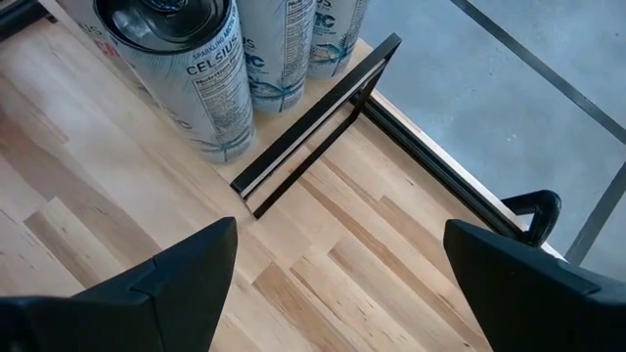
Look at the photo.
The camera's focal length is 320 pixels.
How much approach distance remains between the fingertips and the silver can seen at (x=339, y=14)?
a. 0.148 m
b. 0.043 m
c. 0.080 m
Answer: a
